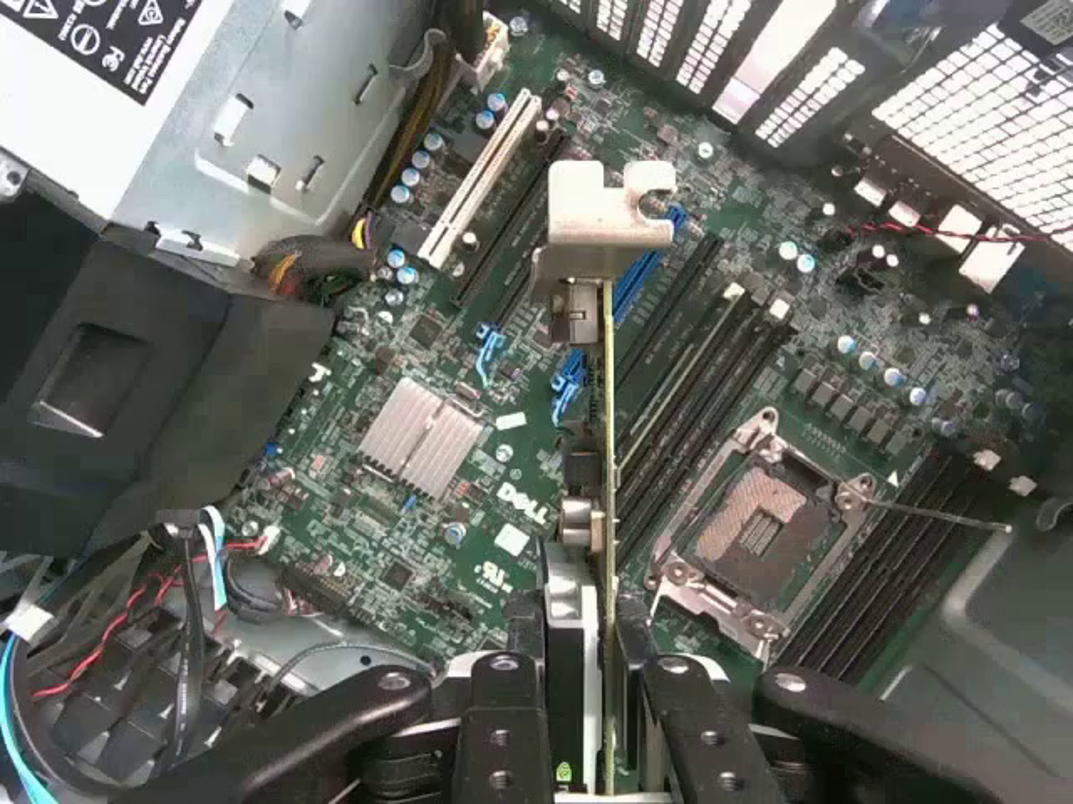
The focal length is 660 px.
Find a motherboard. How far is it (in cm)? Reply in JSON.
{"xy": [802, 359], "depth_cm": 30.7}
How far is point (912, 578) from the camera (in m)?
0.32
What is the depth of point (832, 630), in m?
0.32
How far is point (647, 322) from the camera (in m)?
0.30
